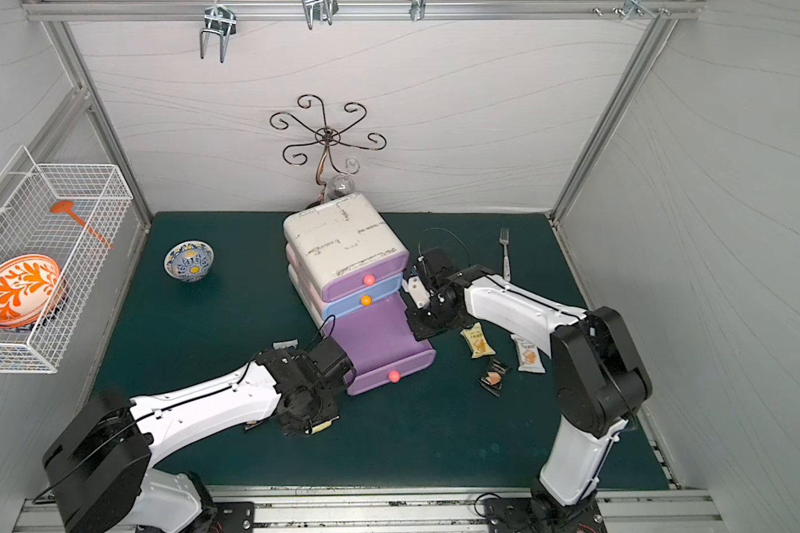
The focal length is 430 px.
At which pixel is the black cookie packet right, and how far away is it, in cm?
(492, 380), 91.0 cm
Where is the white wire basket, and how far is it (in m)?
(29, 257), 0.643 m
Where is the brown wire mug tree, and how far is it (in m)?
(331, 140), 0.943 m
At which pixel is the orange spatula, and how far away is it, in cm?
(64, 206), 79.4 cm
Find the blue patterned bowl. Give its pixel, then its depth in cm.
(188, 261), 110.3 cm
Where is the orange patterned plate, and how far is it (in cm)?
(23, 289), 65.2 cm
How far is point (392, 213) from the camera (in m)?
1.256
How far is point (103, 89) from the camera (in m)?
0.961
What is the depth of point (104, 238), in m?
0.721
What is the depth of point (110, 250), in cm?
74.0
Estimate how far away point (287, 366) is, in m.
0.608
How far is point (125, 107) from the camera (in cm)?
99.6
